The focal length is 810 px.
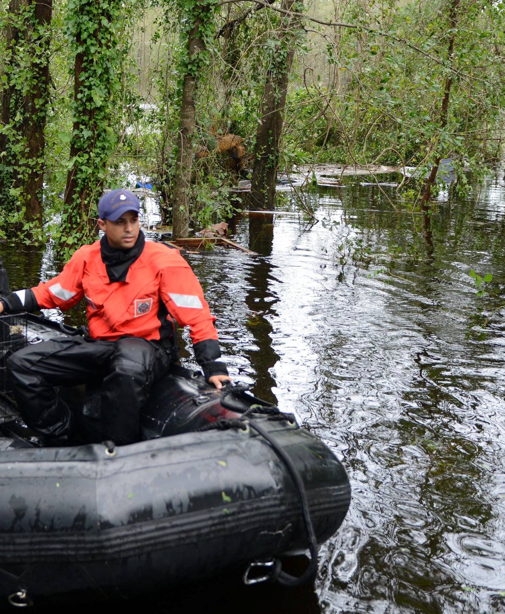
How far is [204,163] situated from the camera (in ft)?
39.6

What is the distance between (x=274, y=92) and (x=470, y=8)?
13.4ft

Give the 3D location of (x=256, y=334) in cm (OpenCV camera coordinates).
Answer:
(3, 24, 710)

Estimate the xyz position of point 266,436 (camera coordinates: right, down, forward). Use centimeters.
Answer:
(5, 51, 328)

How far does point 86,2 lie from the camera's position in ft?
26.7

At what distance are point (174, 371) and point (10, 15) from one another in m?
7.05

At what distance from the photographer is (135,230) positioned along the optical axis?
3980mm

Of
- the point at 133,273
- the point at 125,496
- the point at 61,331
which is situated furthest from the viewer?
the point at 61,331

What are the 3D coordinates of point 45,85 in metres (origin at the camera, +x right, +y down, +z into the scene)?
(-2.65, -2.83, 10.05)

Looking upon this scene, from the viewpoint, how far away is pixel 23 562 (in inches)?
116

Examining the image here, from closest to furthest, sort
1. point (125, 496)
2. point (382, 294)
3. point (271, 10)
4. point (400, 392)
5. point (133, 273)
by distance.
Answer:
point (125, 496), point (133, 273), point (400, 392), point (382, 294), point (271, 10)

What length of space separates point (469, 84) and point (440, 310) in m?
3.98

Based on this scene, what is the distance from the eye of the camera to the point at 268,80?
13.1 m

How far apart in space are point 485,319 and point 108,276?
191 inches

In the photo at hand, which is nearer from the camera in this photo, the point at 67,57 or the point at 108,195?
the point at 108,195

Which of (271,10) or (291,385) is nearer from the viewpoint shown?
(291,385)

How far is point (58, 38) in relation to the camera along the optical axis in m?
10.4

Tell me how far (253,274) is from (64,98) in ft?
10.8

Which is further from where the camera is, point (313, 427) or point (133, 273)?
point (313, 427)

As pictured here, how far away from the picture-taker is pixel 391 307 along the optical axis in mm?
8267

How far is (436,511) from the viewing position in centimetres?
420

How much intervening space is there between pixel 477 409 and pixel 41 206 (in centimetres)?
699

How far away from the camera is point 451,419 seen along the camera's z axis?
5.42 meters
